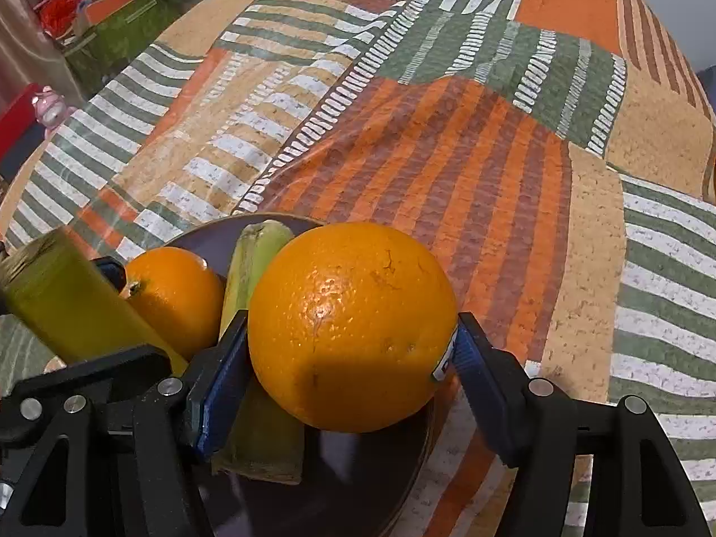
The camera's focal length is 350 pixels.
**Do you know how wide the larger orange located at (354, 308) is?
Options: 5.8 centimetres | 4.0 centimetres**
5.8 centimetres

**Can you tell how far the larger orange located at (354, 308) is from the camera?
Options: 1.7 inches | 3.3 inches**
3.3 inches

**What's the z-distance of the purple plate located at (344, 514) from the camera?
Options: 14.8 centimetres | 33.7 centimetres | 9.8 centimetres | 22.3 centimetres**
9.8 centimetres

